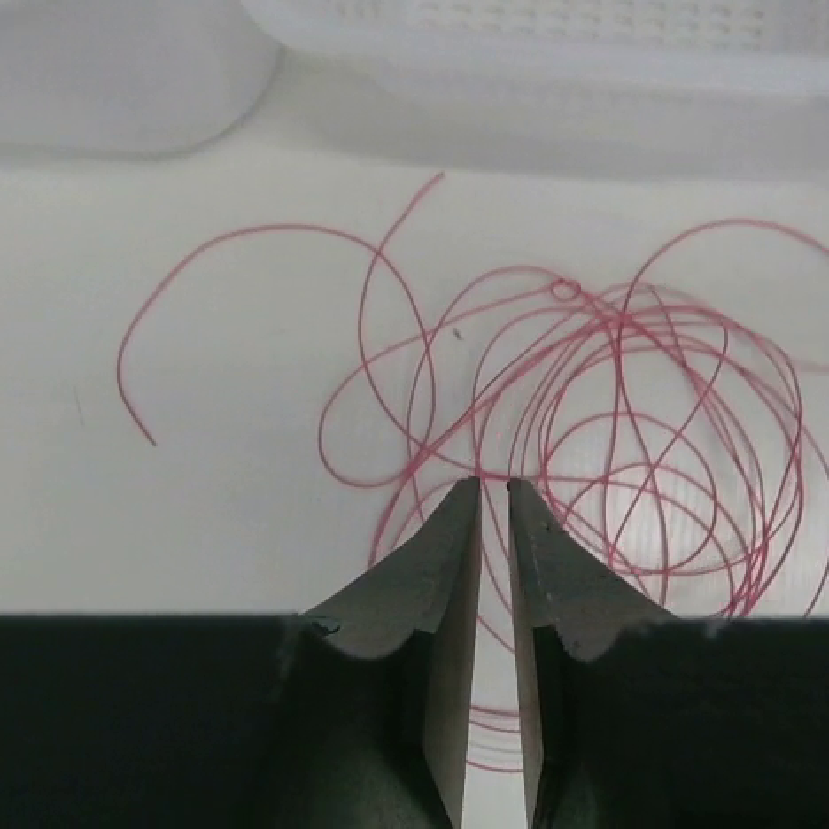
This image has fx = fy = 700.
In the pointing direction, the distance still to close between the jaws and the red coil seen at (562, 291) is 173 millimeters.
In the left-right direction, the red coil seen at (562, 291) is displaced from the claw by 31 millimeters to the right.
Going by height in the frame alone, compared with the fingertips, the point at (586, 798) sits lower.
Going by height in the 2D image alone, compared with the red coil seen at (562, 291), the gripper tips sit lower.
